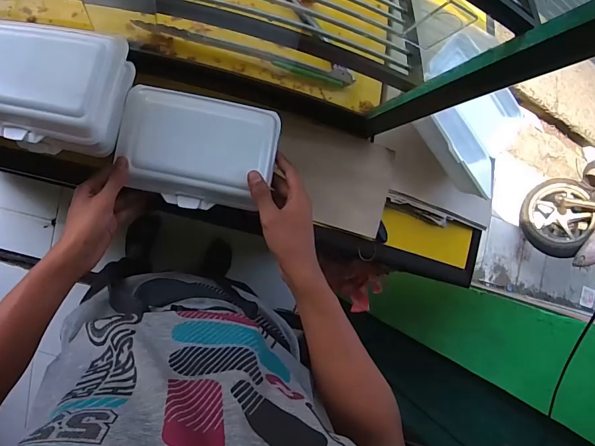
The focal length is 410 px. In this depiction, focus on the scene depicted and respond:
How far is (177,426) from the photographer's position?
0.693ft

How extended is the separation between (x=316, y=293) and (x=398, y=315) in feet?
1.805

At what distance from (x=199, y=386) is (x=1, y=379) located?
0.222 meters

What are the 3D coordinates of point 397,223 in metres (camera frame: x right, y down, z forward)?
(0.149, 0.000, 0.594)

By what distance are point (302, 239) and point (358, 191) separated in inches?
6.12

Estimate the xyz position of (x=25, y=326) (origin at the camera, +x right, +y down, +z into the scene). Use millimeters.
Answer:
(-261, 105, 326)

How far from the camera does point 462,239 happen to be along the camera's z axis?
2.115ft

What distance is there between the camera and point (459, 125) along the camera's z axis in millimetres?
607

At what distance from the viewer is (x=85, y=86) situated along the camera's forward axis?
0.344 meters

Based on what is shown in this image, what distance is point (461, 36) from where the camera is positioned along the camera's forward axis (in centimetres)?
62.5

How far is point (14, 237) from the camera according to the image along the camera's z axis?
1.124m

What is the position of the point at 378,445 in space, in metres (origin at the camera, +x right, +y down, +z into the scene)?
(0.096, 0.218, 0.364)

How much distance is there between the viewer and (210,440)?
214 mm

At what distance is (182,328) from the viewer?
13.78 inches

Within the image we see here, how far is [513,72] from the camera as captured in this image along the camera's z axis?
0.295m
